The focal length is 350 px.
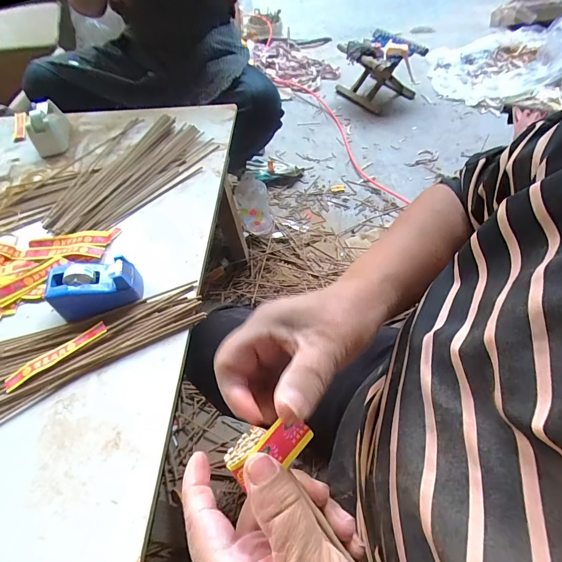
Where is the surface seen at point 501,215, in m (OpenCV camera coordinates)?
(0.127, -0.038, 0.202)

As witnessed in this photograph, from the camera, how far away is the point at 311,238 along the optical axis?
1.072 m

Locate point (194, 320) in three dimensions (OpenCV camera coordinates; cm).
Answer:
(-10.6, 4.8, 43.0)

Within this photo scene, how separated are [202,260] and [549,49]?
6.128 ft

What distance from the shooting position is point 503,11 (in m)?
1.803

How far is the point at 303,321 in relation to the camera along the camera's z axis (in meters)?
0.205

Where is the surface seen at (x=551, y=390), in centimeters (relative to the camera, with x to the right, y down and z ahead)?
(11.2, 4.5, 14.5)

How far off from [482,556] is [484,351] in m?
0.083

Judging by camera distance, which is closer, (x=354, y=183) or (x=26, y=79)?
(x=26, y=79)

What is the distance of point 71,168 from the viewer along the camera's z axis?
2.123 feet

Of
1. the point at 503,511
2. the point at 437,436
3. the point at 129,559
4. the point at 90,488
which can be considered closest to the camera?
the point at 503,511

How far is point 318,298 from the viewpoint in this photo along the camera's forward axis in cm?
21.4

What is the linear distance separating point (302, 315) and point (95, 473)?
28.4cm

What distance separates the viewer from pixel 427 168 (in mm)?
1200

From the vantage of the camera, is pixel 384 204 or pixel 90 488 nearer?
pixel 90 488

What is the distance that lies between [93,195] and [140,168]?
9.7cm

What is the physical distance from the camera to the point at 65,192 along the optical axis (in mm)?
604

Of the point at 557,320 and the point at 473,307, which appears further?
the point at 473,307

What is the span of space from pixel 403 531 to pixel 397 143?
133.9 cm

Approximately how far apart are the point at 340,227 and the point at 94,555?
93.4 centimetres

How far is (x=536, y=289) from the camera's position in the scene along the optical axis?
0.524 feet

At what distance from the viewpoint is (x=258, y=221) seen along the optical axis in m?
1.048

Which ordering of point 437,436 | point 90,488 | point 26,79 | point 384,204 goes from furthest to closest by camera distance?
point 384,204
point 26,79
point 90,488
point 437,436
